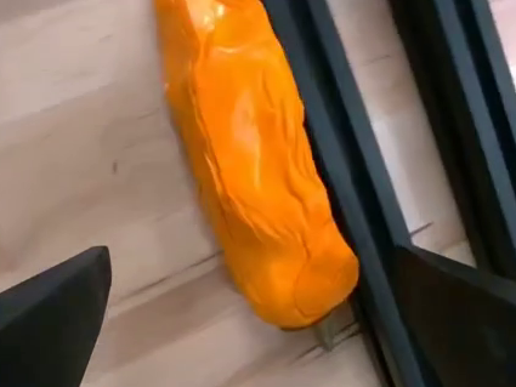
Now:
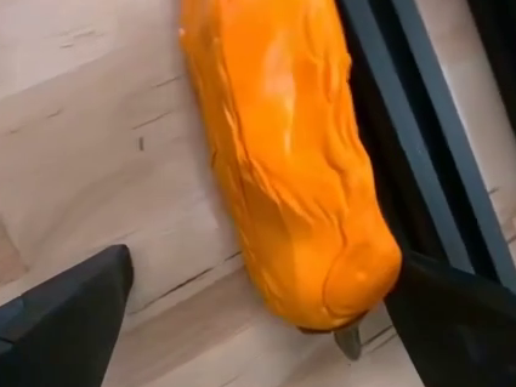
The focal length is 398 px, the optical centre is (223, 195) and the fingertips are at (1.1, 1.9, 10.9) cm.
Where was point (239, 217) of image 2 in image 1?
[221, 234]
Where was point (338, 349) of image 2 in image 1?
[312, 341]
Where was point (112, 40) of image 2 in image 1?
[99, 79]
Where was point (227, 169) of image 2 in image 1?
[209, 199]
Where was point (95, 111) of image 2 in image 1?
[82, 135]
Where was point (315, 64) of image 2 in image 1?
[274, 116]
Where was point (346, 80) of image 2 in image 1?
[302, 126]
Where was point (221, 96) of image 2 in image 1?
[201, 142]
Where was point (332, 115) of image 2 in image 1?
[291, 155]
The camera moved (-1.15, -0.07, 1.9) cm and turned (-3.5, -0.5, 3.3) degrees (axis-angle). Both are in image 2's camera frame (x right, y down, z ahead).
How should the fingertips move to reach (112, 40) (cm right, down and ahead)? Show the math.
Same point in image 1: (99, 79)
Lens distortion: small
Corrected for the turn = (99, 79) rotated by (3.5, 0.5, -3.3) degrees = (93, 60)
Shift in y = 60 - 40 = 20 px
Pixels from centre = 60 - 195 = -135 px
Depth = (focal length · move down - pixels from centre · move ahead) / shift = (398 · (-0.07) - (-135) · 1.9) / 20 = (-27.86 - (-256.5)) / 20 = 228.64 / 20 = 11.4 cm
Right of the camera = (x - centre x) · depth / focal length = (112 - 223) · 11.4 / 398 = -3.2 cm
Down from the camera = (y - centre y) · depth / focal length = (40 - 195) · 11.4 / 398 = -4.4 cm
From the fingertips = (right, down, depth) - fingertips = (-3.2, -4.4, 11.4) - (1.1, 1.9, 10.9) = (-4.3, -6.3, 0.5) cm
If I closed now, would that point be between the fingertips? no
